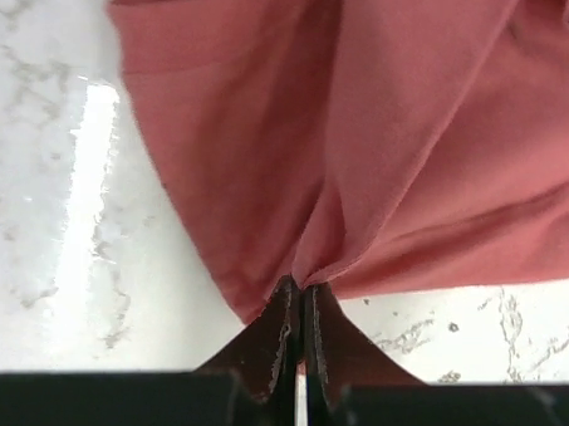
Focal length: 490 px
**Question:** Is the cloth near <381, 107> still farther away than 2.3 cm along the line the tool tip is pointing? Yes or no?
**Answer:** yes

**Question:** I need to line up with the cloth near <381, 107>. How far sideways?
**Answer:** It comes to 2.4 cm to the right.

